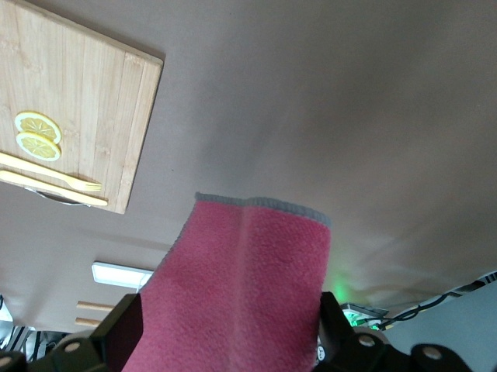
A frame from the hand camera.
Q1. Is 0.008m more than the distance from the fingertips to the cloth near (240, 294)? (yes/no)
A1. No.

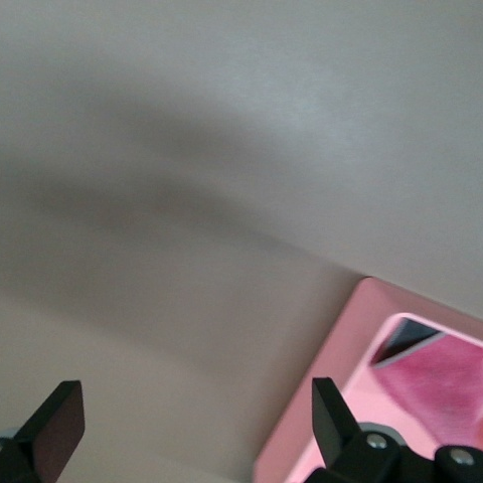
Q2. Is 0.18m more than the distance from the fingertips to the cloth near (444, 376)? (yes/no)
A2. No.

